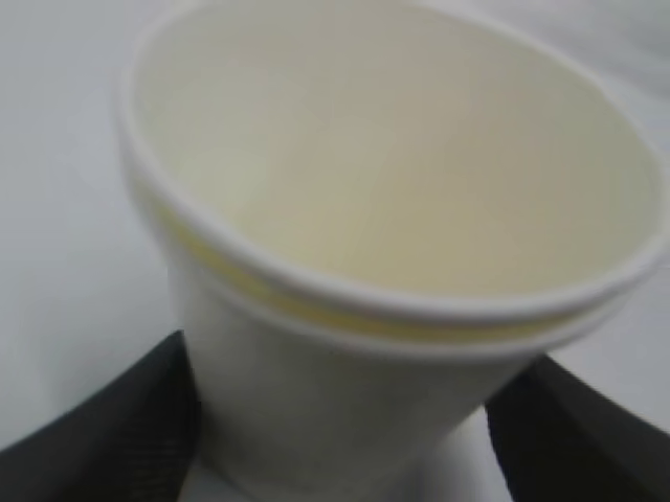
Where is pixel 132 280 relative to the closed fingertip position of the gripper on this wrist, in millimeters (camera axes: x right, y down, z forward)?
(-58, -19, 22)

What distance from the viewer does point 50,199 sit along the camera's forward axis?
15.9 cm

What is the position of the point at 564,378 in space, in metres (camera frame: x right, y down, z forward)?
(0.042, 0.026, 0.094)

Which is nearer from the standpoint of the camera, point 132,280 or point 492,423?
point 492,423

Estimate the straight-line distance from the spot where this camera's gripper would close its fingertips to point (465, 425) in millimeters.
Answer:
36

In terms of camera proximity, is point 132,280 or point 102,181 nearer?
point 132,280

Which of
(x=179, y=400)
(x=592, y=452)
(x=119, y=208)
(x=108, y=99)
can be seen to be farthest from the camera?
(x=108, y=99)

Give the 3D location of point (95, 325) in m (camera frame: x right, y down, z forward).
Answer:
(-0.061, 0.023, 0.131)

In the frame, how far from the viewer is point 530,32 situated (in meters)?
0.33

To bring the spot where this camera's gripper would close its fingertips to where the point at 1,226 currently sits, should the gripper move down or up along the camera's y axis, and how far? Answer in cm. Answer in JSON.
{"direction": "up", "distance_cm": 3.4}

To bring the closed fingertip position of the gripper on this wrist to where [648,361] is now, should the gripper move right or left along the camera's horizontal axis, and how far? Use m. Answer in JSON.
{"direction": "right", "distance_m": 0.091}

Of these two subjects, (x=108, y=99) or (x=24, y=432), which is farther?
(x=108, y=99)

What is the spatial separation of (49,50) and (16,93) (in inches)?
1.37

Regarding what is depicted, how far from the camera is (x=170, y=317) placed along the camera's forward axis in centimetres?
13.7

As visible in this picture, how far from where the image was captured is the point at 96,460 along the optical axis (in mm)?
72

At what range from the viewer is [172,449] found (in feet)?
0.33

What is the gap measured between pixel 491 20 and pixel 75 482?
34.4cm

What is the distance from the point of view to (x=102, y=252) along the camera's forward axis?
0.15m

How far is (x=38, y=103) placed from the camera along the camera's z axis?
19.1 cm

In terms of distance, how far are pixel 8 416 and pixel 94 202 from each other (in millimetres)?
70

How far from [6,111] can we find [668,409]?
0.760 feet

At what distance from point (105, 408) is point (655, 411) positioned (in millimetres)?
140

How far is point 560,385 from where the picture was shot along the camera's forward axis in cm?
9.1

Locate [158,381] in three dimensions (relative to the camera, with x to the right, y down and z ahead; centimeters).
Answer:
(-3.2, 2.7, 9.5)

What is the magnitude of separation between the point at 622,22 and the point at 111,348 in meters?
0.40

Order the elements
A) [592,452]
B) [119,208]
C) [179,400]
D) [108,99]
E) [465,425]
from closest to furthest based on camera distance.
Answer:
[592,452]
[179,400]
[465,425]
[119,208]
[108,99]

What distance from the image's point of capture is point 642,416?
0.14 metres
